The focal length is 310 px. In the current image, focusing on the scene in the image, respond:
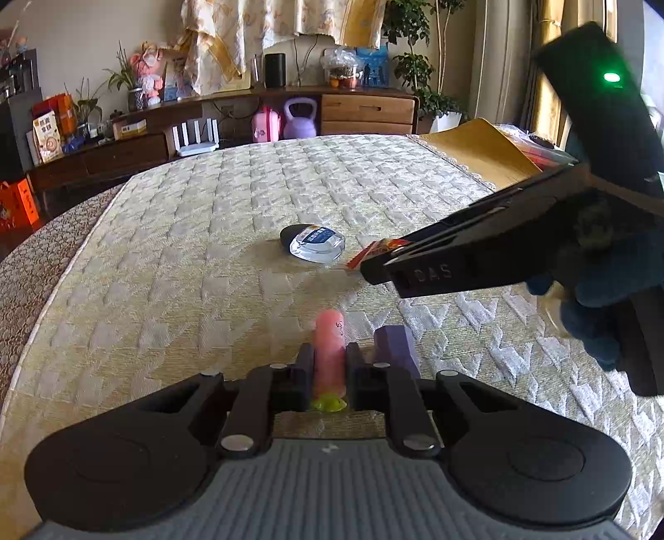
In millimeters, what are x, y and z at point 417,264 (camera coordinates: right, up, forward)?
(38, 5, 130)

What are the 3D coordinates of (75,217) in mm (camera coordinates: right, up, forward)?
(-353, 82, 320)

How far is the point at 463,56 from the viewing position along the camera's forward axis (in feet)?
4.435

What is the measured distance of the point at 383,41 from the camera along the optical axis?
4.399 feet

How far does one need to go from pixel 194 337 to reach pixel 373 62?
1.887m

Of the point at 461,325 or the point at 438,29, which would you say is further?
the point at 438,29

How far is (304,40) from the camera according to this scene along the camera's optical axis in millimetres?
1417

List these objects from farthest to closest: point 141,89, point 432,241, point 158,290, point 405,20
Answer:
point 141,89 → point 405,20 → point 158,290 → point 432,241

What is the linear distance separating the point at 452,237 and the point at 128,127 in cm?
184.6

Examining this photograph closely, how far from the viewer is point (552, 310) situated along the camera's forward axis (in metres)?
0.199

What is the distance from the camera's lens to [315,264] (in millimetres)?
237

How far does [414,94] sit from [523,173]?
1.314 m

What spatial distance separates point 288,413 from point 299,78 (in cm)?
190.0

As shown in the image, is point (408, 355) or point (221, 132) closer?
point (408, 355)

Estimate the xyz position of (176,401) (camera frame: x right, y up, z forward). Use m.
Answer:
(-0.043, -0.035, 0.076)

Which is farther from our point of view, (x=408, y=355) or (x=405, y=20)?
(x=405, y=20)

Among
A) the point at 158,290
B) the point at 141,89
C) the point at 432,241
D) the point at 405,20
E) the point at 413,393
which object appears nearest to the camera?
the point at 413,393

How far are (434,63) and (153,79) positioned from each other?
163.6 centimetres

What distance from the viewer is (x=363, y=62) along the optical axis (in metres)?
1.492

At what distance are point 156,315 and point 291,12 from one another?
1738 mm

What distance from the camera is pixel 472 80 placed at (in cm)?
140.6

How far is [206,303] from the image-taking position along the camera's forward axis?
20.1cm

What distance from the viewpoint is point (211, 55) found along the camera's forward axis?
129.3 centimetres
